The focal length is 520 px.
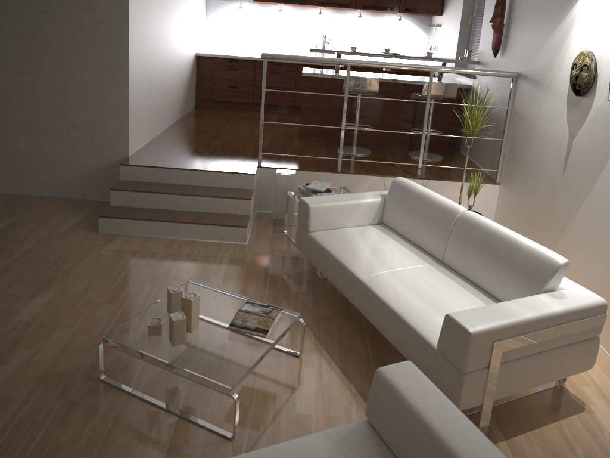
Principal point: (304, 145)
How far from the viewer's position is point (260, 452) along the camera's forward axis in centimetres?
174

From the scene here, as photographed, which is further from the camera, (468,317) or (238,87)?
(238,87)

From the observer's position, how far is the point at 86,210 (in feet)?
15.5

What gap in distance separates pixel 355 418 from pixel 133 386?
1.09 meters

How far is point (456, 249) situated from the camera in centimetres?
316

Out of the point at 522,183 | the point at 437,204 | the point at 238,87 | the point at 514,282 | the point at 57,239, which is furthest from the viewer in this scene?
the point at 238,87

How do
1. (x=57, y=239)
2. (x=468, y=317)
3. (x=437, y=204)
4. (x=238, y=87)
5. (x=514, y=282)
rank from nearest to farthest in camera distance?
(x=468, y=317) < (x=514, y=282) < (x=437, y=204) < (x=57, y=239) < (x=238, y=87)

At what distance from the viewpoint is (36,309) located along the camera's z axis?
3.13m

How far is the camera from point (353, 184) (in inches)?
194

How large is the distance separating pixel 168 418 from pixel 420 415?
1251 millimetres

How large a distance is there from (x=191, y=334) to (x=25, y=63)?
3.32 meters

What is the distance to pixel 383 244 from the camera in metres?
3.45

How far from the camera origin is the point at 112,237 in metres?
4.20

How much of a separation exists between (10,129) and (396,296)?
12.8 ft

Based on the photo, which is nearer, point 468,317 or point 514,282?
point 468,317

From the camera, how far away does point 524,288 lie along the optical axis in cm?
270

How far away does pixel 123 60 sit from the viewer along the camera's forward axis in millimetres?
4679

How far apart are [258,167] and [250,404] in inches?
104

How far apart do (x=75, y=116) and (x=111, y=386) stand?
2.92 m

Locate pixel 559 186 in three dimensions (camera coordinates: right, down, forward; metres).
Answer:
(1.87, 0.30, 3.83)

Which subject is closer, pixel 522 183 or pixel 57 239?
pixel 57 239

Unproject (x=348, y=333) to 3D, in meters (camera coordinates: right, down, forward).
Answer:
(0.26, 1.13, 3.13)

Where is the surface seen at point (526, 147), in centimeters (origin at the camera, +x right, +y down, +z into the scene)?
(188, 2, 443)
